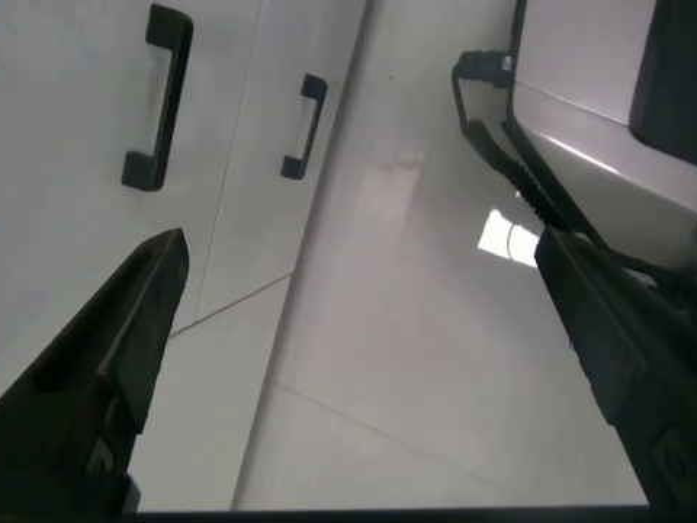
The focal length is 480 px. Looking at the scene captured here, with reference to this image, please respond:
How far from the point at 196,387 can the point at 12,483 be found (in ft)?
1.470

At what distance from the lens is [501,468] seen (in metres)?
0.701

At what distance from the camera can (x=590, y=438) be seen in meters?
0.659

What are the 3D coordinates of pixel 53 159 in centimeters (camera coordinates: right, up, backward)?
(-15.6, 5.4, -24.1)

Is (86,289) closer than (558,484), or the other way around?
(86,289)

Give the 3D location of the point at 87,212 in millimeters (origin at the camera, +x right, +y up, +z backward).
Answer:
(-156, 29, -275)

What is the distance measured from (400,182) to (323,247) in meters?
0.151

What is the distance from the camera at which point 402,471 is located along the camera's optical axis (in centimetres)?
74.4

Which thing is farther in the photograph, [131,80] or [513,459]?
[513,459]

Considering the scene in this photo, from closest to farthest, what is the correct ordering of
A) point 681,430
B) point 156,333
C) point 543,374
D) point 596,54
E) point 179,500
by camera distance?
1. point 681,430
2. point 156,333
3. point 596,54
4. point 179,500
5. point 543,374

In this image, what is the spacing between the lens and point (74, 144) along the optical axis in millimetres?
250

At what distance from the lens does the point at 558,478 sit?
0.679 metres

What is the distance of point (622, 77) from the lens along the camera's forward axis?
383mm

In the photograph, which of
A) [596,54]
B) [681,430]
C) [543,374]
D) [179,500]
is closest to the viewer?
[681,430]

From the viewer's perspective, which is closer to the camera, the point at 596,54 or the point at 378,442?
the point at 596,54

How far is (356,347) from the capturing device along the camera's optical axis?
731 millimetres

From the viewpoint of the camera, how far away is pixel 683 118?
14.91 inches

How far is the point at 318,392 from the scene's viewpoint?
2.493 ft

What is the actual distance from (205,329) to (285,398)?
360mm

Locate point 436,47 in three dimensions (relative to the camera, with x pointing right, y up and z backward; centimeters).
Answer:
(11.7, 28.9, -64.4)

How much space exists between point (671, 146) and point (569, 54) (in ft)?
0.357

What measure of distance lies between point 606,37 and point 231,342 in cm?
45.1

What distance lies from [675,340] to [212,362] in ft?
1.526
